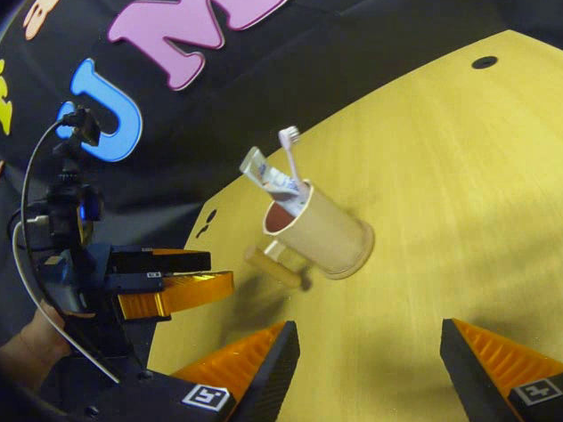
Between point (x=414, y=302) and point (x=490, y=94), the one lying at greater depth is point (x=490, y=94).
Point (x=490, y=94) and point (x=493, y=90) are 14 mm apart.
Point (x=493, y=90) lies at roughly 310 mm from the camera.
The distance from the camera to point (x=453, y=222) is 254 mm.
